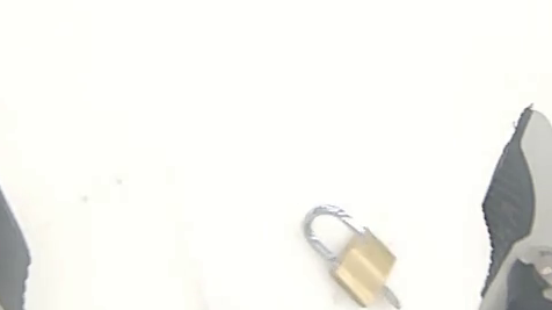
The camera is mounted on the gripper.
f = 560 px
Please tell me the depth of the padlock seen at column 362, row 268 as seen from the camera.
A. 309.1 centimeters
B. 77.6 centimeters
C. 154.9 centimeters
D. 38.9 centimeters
D
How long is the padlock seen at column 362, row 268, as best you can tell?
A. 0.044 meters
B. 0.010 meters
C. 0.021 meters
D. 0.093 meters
D
